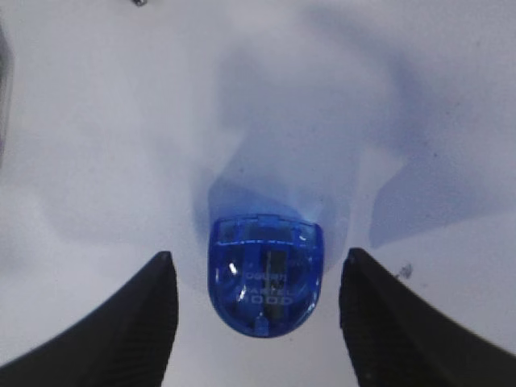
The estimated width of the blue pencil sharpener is 36 mm.
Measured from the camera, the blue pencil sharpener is 124 mm away.
